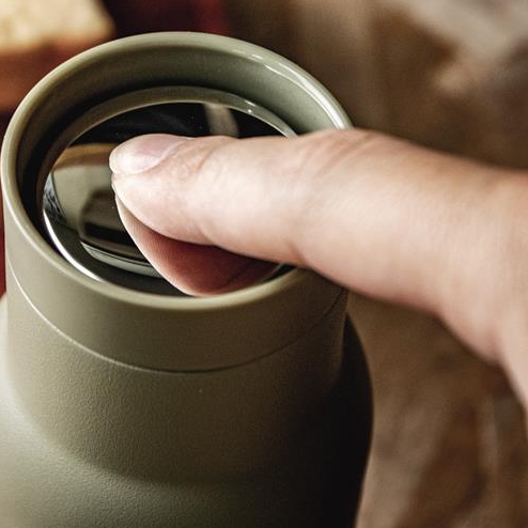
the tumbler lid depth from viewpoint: 308mm
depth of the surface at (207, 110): 316mm
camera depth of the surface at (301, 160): 272mm
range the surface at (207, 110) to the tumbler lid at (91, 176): 25mm
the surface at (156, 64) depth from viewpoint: 315mm
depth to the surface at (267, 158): 277mm
